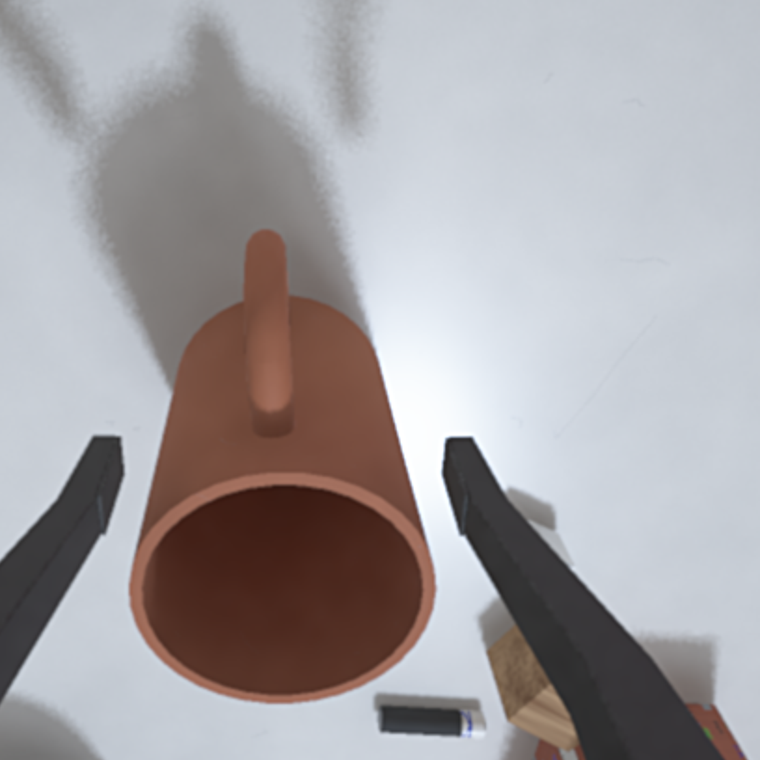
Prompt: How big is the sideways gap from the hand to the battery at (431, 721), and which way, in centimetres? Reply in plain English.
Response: Lining my fingers up with the battery at (431, 721) takes a sideways move of 6cm to the right.

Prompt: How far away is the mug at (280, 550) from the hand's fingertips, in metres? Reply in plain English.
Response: The distance from the fingertips to the mug at (280, 550) is 0.07m.

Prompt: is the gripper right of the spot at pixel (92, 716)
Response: yes

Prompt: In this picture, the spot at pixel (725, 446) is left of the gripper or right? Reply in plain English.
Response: Aligning the TCP with the spot at pixel (725, 446) requires a shift to the right.

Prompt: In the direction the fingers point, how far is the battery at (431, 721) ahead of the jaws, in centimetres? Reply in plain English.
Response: The axial distance from the jaws to the battery at (431, 721) is 7cm.

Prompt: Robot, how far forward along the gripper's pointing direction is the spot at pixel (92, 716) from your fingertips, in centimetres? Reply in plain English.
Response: The approach-axis offset between the TCP and the spot at pixel (92, 716) is 8cm.

